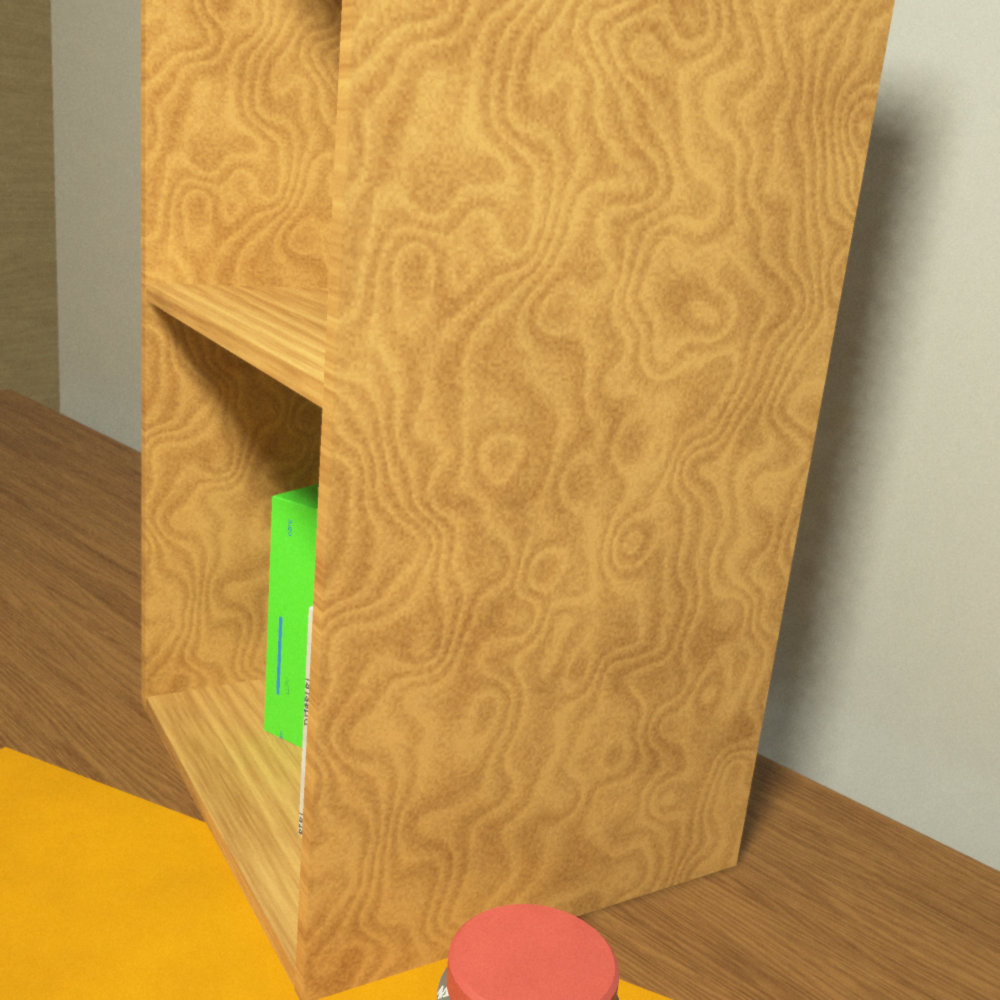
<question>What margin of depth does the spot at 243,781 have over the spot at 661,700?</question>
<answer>Roughly 9.6 centimeters farther from the camera.</answer>
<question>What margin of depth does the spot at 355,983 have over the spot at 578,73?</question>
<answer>Roughly 8.8 centimeters farther from the camera.</answer>
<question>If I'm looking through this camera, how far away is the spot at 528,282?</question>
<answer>It's roughly 47.5 centimeters from the lens.</answer>
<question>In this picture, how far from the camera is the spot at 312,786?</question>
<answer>It's about 49.8 centimeters away.</answer>
